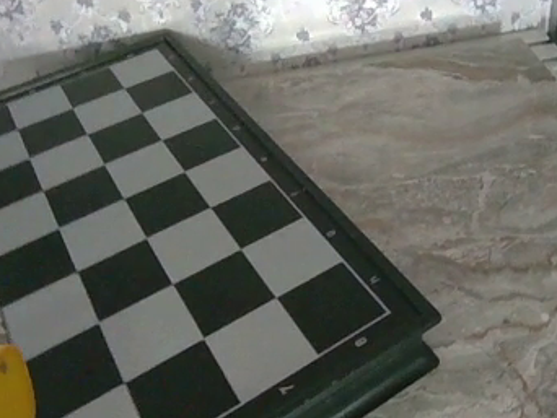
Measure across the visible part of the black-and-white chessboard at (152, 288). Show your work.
True span ≈ 17.8 cm
Opposite edges: (12, 338), (345, 220)
Apparent span = √((345 - 12)² + (338 - 220)²) = 353 px
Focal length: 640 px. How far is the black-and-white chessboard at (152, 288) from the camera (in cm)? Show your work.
Depth = focal length × true span / apparent span = 640 × 17.8 / 353 = 32.3 cm
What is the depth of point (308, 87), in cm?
53.6
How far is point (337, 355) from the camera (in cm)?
29.0
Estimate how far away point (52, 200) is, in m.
0.39
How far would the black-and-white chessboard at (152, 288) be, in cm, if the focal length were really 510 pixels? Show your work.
Depth = focal length × true span / apparent span = 510 × 17.8 / 353 = 25.7 cm
